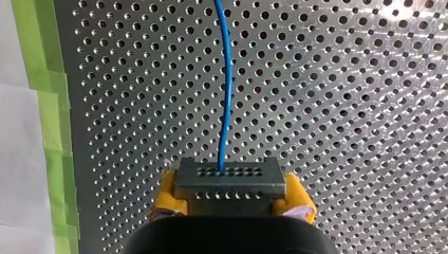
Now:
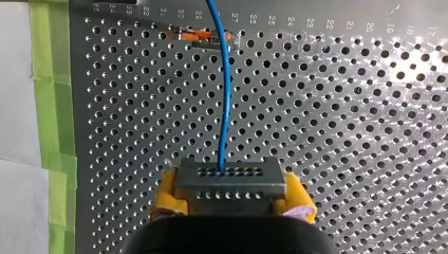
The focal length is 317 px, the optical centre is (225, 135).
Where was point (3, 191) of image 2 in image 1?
out of view
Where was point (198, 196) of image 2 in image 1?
moved
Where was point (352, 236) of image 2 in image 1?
[359, 143]
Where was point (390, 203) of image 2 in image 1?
[400, 105]
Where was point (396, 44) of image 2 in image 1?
out of view
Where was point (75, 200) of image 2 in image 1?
[69, 122]
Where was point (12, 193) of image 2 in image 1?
[1, 119]
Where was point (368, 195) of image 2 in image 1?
[378, 98]
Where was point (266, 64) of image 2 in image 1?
out of view
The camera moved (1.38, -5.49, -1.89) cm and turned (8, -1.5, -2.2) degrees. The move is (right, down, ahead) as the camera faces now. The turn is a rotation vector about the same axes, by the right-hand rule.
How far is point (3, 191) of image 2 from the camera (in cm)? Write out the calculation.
In image 1: out of view, so can't triangulate
Depth by eye ≈ 45.6 cm
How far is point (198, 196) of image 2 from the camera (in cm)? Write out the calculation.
In image 1: it moved, so can't triangulate
Depth by eye ≈ 12.9 cm
